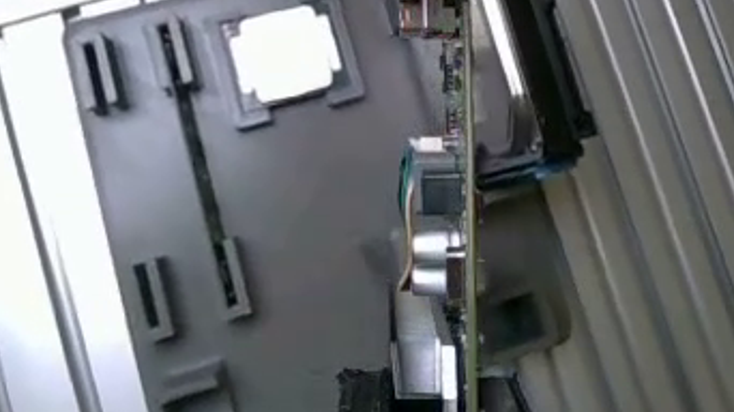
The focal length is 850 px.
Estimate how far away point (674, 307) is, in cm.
43.0
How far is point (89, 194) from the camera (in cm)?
41.5
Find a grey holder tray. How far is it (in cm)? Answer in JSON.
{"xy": [303, 265], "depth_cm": 41.2}
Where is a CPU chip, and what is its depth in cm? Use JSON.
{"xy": [286, 54], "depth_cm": 41.3}
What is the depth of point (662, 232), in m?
0.436
